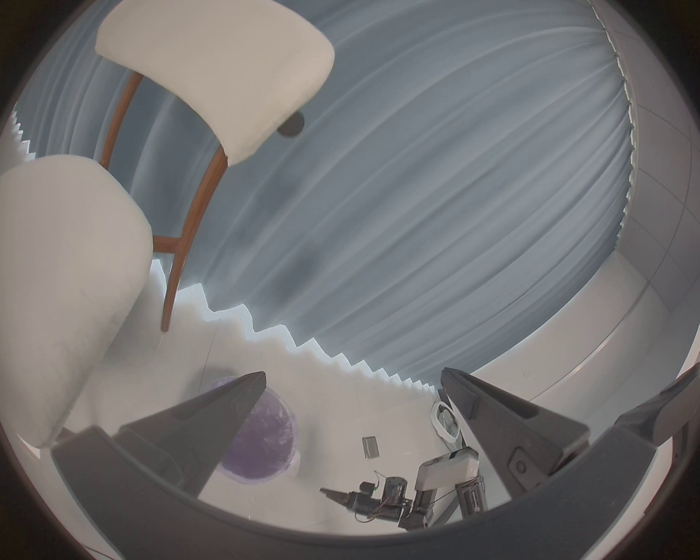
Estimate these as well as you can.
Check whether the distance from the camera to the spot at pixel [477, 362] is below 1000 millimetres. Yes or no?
No

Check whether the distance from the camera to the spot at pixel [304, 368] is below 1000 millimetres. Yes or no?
Yes

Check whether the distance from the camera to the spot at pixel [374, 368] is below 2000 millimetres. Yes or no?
Yes

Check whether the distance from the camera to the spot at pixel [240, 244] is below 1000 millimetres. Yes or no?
Yes

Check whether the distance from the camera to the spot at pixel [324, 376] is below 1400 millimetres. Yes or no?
Yes

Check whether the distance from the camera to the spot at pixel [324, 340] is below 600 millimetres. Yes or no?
No

